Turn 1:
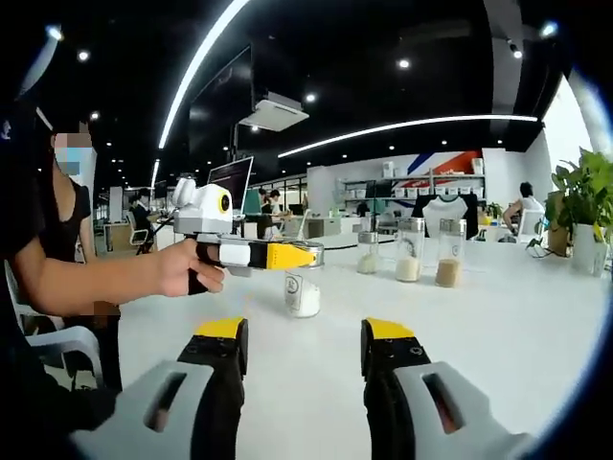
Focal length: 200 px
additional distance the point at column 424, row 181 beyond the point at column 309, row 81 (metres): 1.80
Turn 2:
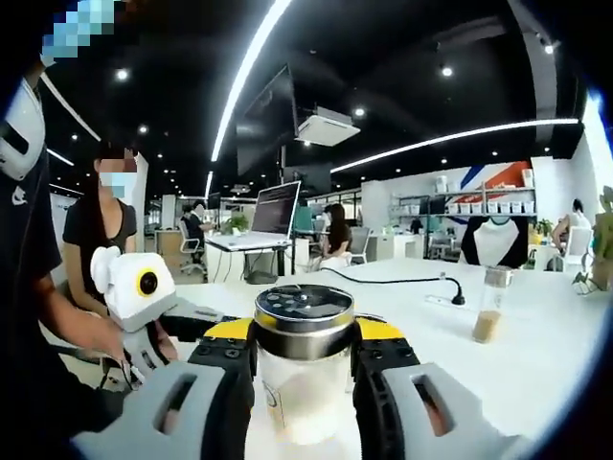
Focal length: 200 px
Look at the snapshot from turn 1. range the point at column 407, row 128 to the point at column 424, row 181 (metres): 1.37
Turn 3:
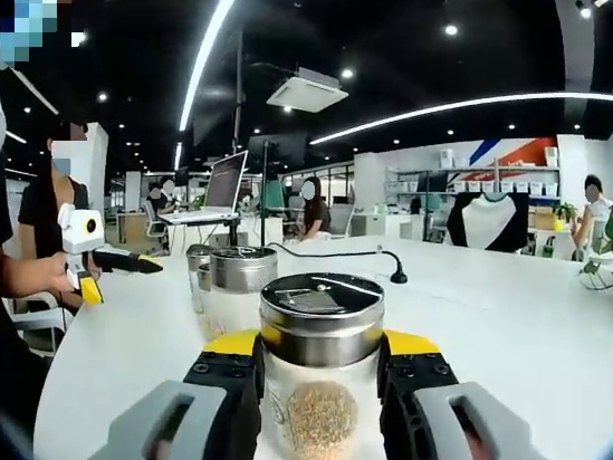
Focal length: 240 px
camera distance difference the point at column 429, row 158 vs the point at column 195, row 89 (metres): 2.18
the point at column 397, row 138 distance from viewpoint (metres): 5.10
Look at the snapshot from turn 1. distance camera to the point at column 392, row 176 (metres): 4.85
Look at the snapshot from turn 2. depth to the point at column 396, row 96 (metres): 2.40
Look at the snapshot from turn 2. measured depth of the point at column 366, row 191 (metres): 5.69
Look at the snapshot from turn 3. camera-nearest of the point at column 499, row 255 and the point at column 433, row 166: point at column 499, row 255
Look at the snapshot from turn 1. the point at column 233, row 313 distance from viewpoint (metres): 0.24
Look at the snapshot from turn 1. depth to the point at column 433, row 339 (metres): 0.16
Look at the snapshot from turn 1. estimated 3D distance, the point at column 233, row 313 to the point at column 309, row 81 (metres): 3.33
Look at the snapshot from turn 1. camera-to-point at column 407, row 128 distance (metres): 3.93
